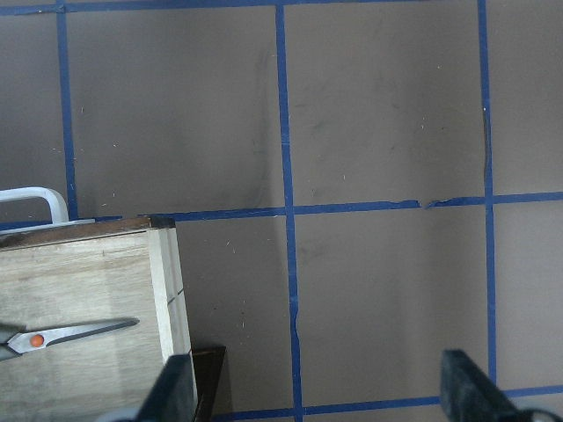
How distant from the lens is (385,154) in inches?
18.57

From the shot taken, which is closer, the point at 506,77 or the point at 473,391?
the point at 473,391

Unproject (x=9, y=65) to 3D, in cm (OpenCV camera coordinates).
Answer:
(-29.9, -16.1, 44.4)

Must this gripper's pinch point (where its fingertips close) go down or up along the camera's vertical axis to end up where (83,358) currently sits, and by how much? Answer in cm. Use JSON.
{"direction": "down", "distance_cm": 6.4}

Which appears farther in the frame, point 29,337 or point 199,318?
point 199,318

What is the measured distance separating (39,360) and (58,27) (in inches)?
13.62

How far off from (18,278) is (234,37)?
1.058 feet

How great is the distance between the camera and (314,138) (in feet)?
1.530

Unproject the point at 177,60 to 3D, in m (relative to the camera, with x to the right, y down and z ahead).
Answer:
(-0.117, -0.169, 0.453)

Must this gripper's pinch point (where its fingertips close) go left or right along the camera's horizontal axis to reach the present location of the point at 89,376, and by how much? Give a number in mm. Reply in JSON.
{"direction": "left", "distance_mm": 174}

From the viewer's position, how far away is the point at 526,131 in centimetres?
48.0

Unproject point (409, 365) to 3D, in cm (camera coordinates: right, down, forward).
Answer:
(15.1, 18.2, 48.5)

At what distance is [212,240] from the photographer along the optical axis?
465mm

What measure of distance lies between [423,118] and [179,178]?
0.288 meters

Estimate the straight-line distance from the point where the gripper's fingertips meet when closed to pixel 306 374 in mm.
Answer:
345

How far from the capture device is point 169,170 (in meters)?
0.459

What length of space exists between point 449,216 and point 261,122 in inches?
9.65

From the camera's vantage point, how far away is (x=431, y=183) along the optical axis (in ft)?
1.563

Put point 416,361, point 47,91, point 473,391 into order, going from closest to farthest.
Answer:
point 473,391, point 47,91, point 416,361

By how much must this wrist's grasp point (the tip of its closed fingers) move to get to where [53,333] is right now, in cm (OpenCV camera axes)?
(-20.2, 4.2, 17.6)

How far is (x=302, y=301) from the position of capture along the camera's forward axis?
47.4 cm

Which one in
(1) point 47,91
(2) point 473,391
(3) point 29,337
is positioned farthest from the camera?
(1) point 47,91

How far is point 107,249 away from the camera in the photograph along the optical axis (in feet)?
1.056

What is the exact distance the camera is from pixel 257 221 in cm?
46.7

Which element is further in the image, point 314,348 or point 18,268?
point 314,348

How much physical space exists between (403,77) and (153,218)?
331 millimetres

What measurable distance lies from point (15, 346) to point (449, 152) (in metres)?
0.473
